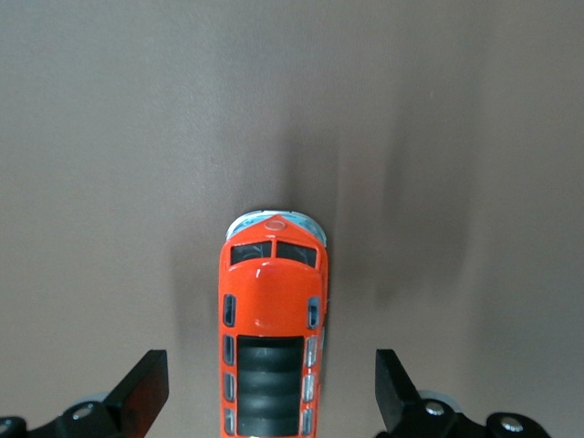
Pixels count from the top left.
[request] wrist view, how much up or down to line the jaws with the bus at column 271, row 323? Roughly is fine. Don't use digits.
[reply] Twenty-three millimetres up
